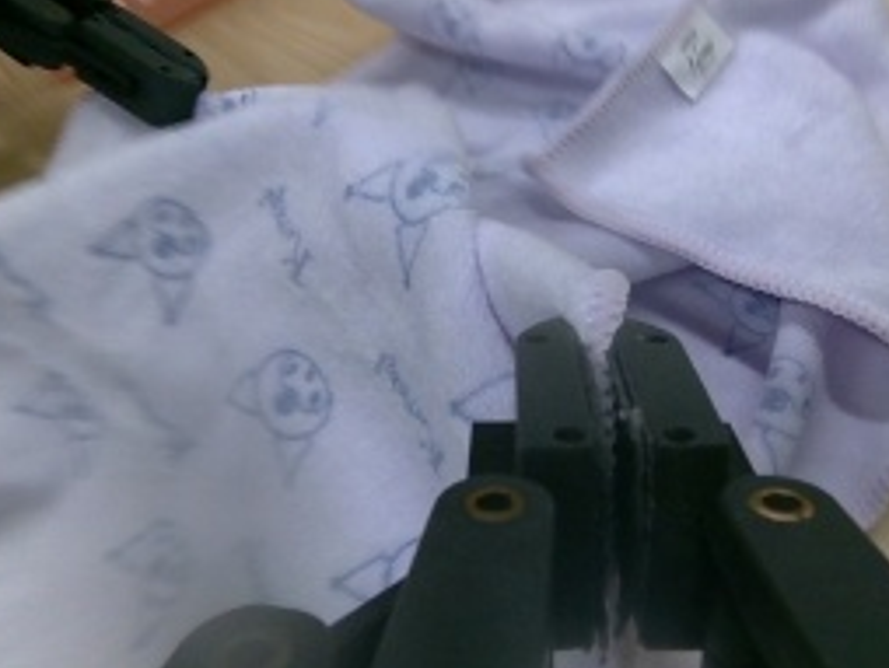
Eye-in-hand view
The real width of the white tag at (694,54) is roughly 17 millimetres.
